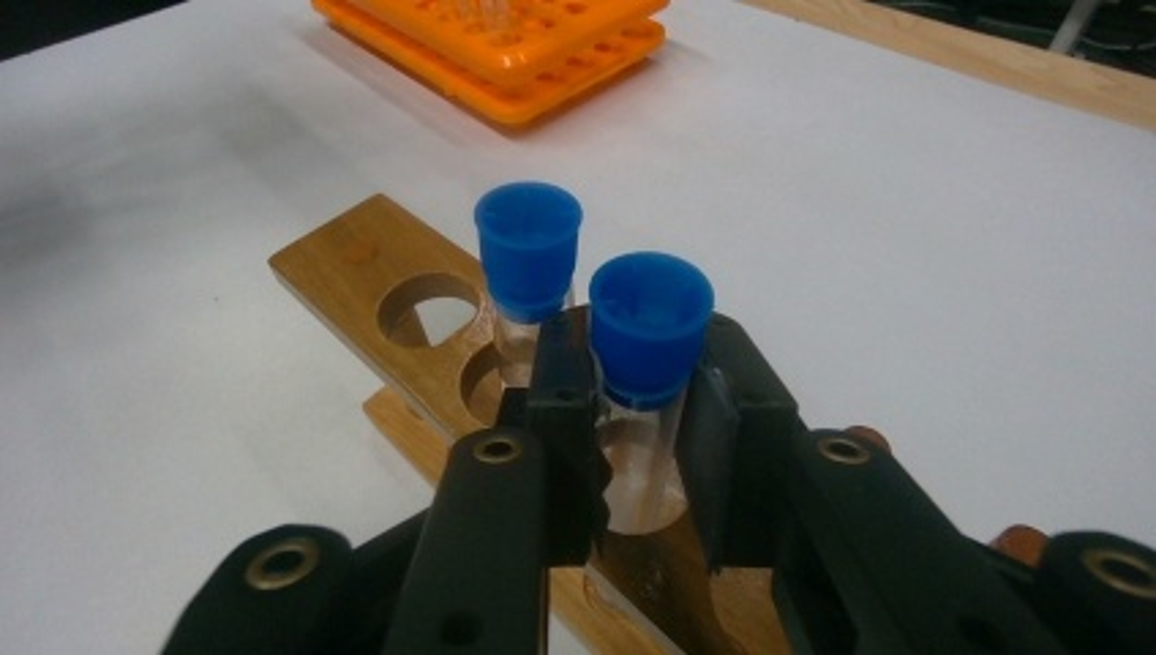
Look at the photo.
How wide must the gripper open to fit around the blue screw cap at x=527, y=214?
0.012 m.
Report the longest visible dimension of the blue screw cap at x=527, y=214.
0.020 m.
As seen in the photo, which lies farther from the camera: the blue-capped test tube at x=652, y=293 or the orange rack at x=511, y=58?
A: the blue-capped test tube
B: the orange rack
B
